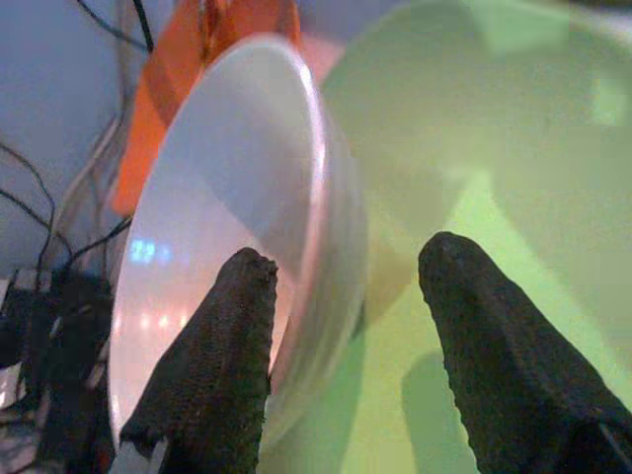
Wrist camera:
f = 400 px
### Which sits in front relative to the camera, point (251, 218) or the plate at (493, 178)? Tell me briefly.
Going with the plate at (493, 178).

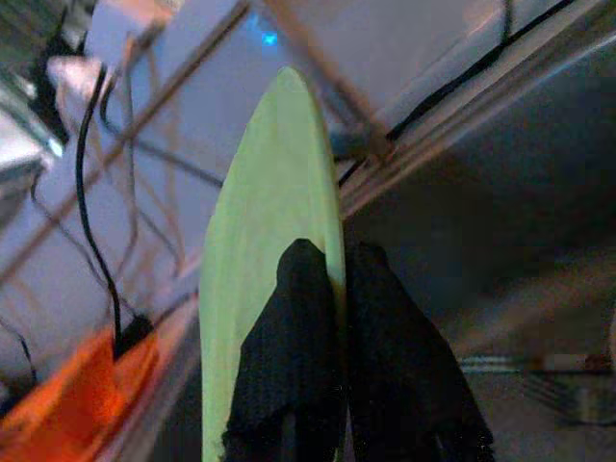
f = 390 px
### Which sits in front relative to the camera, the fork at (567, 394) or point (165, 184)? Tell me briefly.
Going with the fork at (567, 394).

